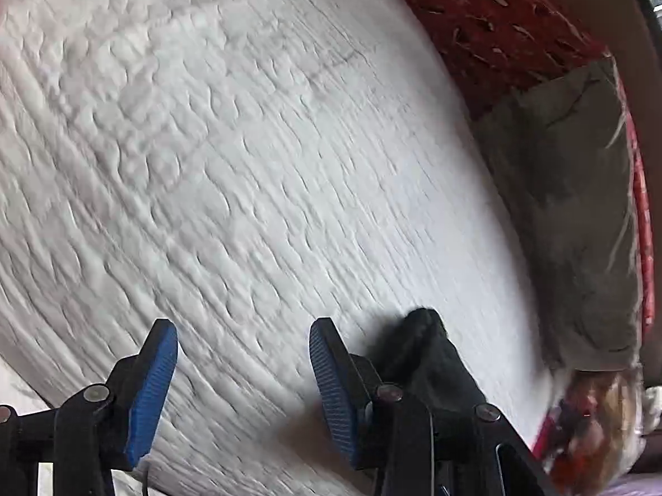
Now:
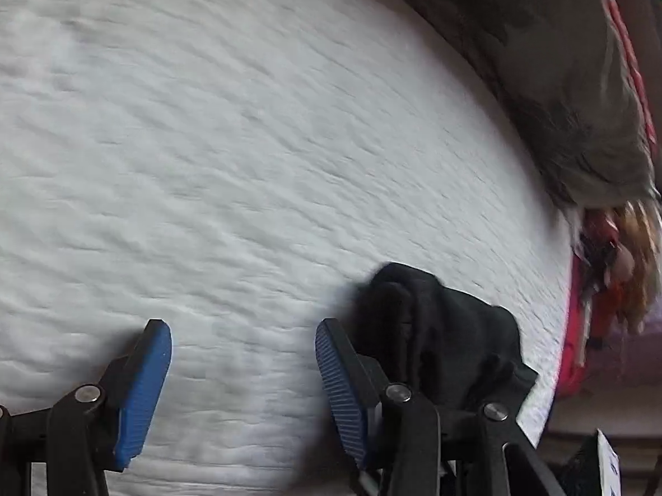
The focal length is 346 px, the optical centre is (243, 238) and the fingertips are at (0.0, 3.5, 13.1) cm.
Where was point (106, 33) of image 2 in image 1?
[328, 99]
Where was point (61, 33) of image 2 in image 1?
[306, 85]
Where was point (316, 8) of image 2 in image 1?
[426, 137]
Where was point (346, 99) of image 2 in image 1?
[426, 201]
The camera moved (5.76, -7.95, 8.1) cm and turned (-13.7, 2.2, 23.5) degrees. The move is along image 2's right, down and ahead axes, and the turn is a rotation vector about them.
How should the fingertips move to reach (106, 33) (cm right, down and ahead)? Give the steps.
Match in image 1: (328, 99)
Lens distortion: too large to triangulate
Depth by eye ≈ 12.6 cm
Right of the camera ≈ -6.1 cm
Down from the camera ≈ -9.1 cm
From the fingertips = (right, down, depth) - fingertips = (-6.1, -9.1, 12.6) - (0.0, 3.5, 13.1) = (-6.1, -12.6, -0.5) cm
If I closed now, would that point be between the fingertips? no
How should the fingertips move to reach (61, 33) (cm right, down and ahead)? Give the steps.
Match in image 1: (306, 85)
Lens distortion: too large to triangulate
Depth by eye ≈ 11.6 cm
Right of the camera ≈ -8.0 cm
Down from the camera ≈ -9.0 cm
From the fingertips = (right, down, depth) - fingertips = (-8.0, -9.0, 11.6) - (0.0, 3.5, 13.1) = (-8.0, -12.5, -1.5) cm
If I closed now, would that point be between the fingertips? no
